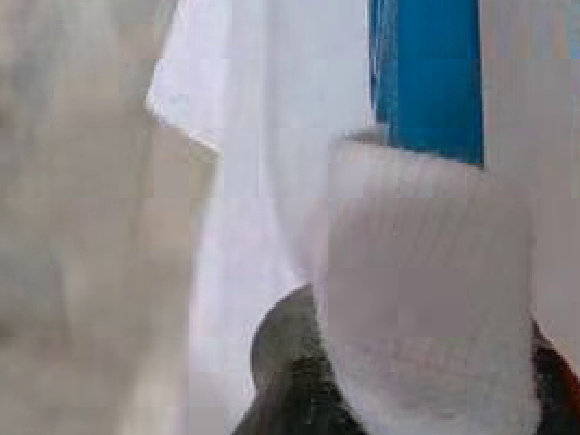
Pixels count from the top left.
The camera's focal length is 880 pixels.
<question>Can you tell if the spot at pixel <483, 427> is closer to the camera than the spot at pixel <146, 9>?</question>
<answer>Yep</answer>
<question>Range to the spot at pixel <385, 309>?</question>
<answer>6.4 cm</answer>
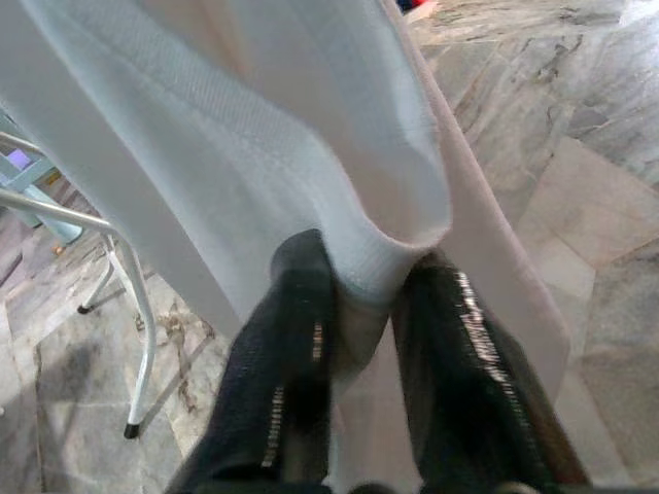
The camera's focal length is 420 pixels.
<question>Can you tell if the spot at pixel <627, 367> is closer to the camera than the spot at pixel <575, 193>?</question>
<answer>Yep</answer>
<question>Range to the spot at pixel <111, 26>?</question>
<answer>7.4 cm</answer>
